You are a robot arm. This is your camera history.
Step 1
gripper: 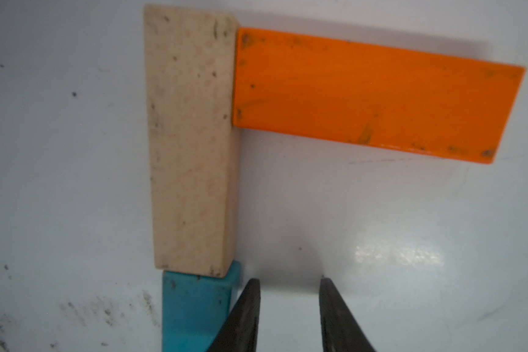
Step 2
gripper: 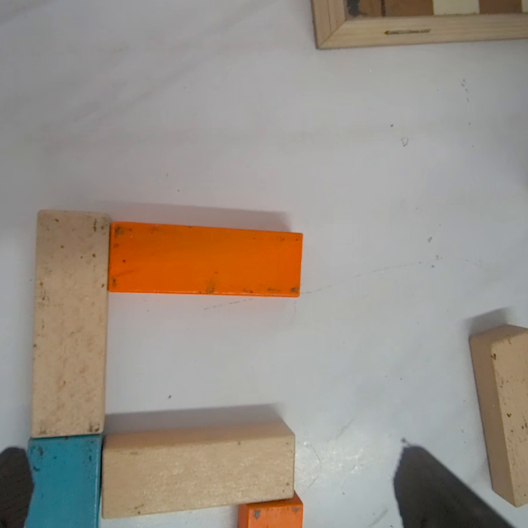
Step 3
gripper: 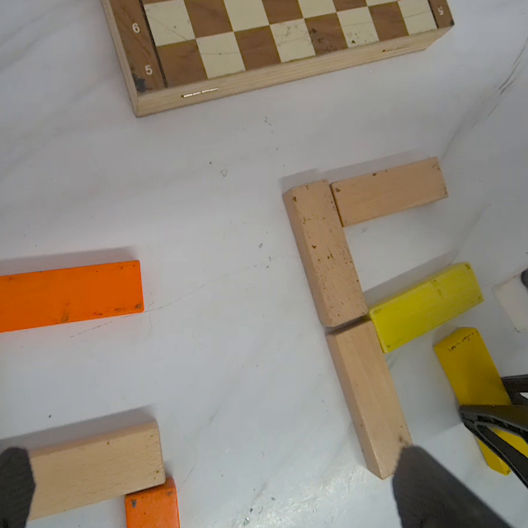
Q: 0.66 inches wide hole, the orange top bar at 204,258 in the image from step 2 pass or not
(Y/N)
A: N.
